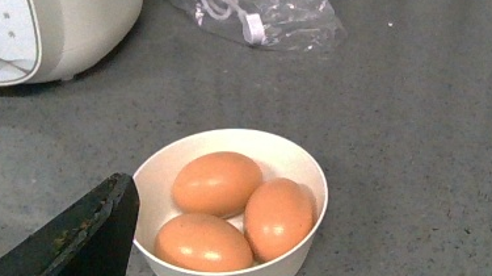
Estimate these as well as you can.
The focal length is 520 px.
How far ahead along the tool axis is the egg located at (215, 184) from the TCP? Approximately 17 centimeters
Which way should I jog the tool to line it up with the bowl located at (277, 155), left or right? Left
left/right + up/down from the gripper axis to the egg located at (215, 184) 6 centimeters to the left, then 15 centimeters down
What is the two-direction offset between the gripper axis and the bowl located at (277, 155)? 2 centimeters to the left, then 15 centimeters down
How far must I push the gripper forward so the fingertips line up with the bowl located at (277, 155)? Approximately 20 centimeters
